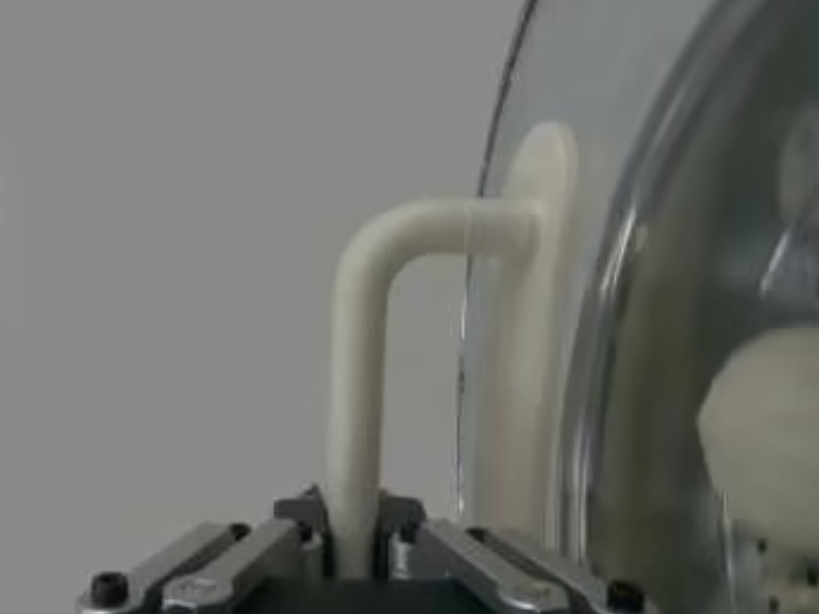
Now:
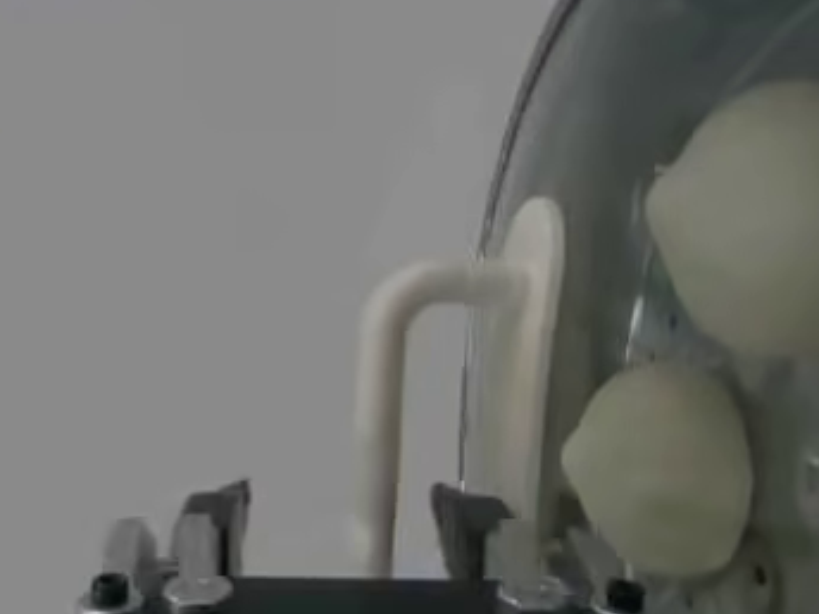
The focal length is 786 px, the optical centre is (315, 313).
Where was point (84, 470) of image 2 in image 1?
[128, 381]
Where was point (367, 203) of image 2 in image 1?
[451, 134]
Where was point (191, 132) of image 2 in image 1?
[276, 38]
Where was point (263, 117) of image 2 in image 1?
[353, 30]
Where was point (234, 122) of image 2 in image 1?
[322, 32]
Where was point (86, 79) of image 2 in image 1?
out of view
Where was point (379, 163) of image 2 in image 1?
[469, 92]
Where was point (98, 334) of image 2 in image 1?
[156, 243]
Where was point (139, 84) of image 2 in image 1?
out of view
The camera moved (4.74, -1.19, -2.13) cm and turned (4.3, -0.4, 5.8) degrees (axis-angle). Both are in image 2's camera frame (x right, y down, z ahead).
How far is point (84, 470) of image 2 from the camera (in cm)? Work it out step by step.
Same point in image 1: (128, 381)
Lens distortion: small
Without the rotation = (128, 381) rotated by (-4.3, 0.4, -5.8) degrees = (143, 459)
Shift in x = 143 − 84 = 59 px
Pixels from centre = 143 − 315 = -172 px
Depth = (focal length × move right − pixels from centre × move ahead) / shift = (786 × 4.74 − (-172) × (-2.13)) / 59 = (3725.64 − 366.36) / 59 = 3359.28 / 59 = 56.9 cm
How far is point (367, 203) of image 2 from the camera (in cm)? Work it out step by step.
Same point in image 1: (451, 134)
Lens distortion: small
Without the rotation = (451, 134) rotated by (-4.3, 0.4, -5.8) degrees = (439, 182)
Shift in x = 439 − 367 = 72 px
Pixels from centre = 439 − 315 = 124 px
Depth = (focal length × move right − pixels from centre × move ahead) / shift = (786 × 4.74 − 124 × (-2.13)) / 72 = (3725.64 − (-264.12)) / 72 = 3989.76 / 72 = 55.4 cm
